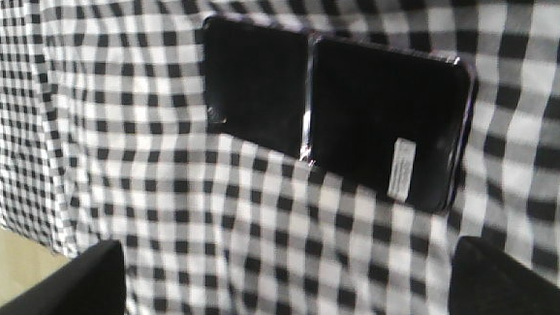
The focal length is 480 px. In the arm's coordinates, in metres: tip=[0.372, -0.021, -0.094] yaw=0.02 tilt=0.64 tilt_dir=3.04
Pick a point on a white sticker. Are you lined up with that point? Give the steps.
White sticker: pixel (401, 169)
Spot straight below the gripper: (448, 162)
Offset right in the image ≈ -0.022 m
Offset up in the image ≈ -0.009 m
Image right, in the arm's axes = (cos(yaw), sin(yaw)) = (cos(0.02), sin(0.02)) = (1.000, 0.020)
Image up, in the arm's axes = (-sin(yaw), cos(yaw)) = (-0.020, 1.000)
Move = offset right × image right + offset up × image up = -0.022 × (1.000, 0.020) + (-0.009) × (-0.020, 1.000) = (-0.022, -0.009) m
Goal = tip + move = (0.372, -0.021) + (-0.022, -0.009) = (0.350, -0.030) m
Distance to move = √((-0.022)² + (-0.009)²) = 0.024 m
Lined up (within 0.02 m)? 0.024 ≥ 0.02, so no
